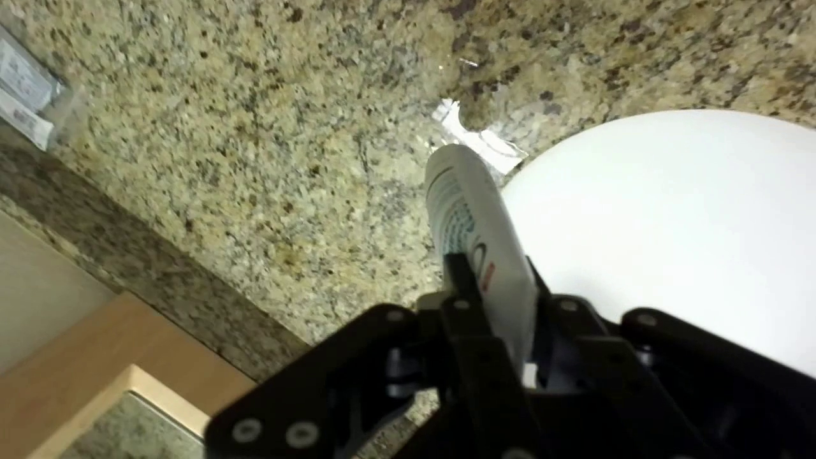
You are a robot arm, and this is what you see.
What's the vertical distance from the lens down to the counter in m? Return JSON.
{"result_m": 0.382}
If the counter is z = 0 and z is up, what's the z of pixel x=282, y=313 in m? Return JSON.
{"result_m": 0.000}
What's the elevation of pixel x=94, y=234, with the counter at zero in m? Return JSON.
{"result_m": 0.050}
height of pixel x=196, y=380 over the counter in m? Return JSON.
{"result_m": 0.115}
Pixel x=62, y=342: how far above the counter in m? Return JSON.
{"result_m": 0.145}
